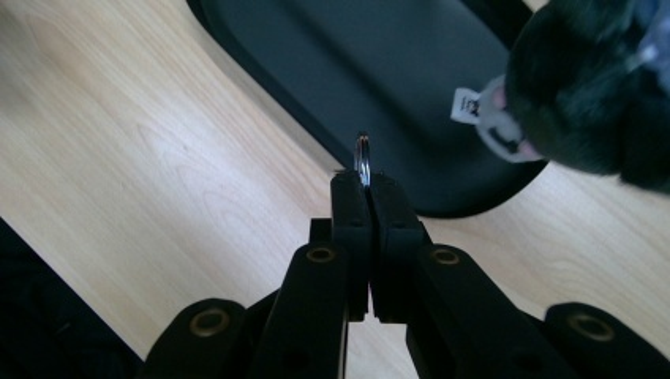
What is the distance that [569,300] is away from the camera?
9.87 inches

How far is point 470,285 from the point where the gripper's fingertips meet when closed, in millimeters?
53

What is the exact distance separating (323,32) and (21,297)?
0.35 meters

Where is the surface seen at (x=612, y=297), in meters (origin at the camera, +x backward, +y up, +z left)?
(-0.248, -0.079, -0.202)

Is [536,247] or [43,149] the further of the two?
[43,149]

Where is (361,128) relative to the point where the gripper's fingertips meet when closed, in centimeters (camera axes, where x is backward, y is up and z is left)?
(-14.3, 5.1, -1.1)

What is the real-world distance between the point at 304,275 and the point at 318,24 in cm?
23.2

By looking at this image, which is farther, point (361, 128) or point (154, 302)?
point (154, 302)

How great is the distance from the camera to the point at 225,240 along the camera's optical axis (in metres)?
0.27

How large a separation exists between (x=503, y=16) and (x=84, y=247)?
36.7 cm

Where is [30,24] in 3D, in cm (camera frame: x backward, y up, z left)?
(-27.5, 13.3, 24.4)

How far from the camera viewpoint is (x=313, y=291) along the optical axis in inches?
2.43

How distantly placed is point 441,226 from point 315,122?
12.2 cm

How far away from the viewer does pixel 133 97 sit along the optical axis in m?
0.27

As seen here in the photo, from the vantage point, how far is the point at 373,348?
264 millimetres

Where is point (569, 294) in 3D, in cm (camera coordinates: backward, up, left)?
(-25.0, -7.7, -17.2)

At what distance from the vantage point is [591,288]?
0.25 meters

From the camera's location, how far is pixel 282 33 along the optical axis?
0.26 meters

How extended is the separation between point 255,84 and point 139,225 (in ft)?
0.48

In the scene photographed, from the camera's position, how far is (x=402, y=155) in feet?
0.83

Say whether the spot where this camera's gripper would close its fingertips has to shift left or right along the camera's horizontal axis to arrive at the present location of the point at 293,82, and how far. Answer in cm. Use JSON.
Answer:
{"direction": "left", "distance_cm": 4.0}

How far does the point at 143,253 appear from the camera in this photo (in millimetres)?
275

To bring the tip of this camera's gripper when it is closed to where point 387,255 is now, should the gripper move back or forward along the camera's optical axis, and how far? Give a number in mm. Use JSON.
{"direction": "back", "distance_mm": 34}

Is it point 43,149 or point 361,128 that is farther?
point 43,149

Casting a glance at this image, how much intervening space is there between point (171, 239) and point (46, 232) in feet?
0.36
